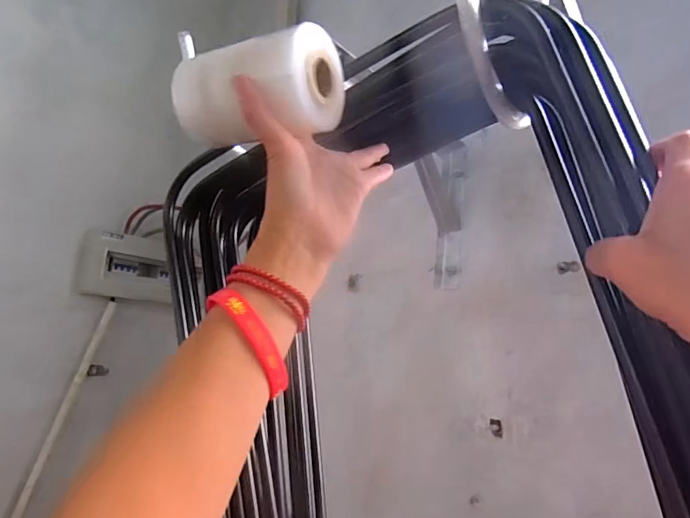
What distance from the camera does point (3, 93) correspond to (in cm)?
118.7

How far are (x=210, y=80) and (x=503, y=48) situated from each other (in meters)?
0.20

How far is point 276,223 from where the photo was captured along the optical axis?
27.9 cm

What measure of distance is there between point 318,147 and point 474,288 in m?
0.61

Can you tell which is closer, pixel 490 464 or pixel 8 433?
pixel 490 464

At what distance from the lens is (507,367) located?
0.80m

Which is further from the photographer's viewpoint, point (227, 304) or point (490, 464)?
point (490, 464)

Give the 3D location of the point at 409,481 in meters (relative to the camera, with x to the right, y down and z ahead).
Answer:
(0.123, 0.426, 0.852)

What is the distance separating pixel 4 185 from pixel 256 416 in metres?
1.39

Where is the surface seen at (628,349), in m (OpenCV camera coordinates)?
(0.155, 0.050, 0.250)

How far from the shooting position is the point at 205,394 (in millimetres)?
225

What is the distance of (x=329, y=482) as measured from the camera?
3.069 ft

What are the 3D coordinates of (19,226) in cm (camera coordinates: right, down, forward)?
(-96.5, -9.5, 127.1)

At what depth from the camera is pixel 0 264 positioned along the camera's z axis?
1.23 m

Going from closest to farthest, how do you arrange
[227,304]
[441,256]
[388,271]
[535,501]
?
[227,304]
[535,501]
[441,256]
[388,271]

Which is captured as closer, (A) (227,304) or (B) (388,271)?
(A) (227,304)

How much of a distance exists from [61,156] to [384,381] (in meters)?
1.19

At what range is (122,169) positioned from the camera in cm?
145.3

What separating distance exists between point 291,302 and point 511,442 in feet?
2.10

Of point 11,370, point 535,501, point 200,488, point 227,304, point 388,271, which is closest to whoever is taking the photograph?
point 200,488

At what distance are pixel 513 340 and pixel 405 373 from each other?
231 mm

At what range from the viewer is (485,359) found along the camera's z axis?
2.698 ft

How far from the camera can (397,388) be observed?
927 millimetres
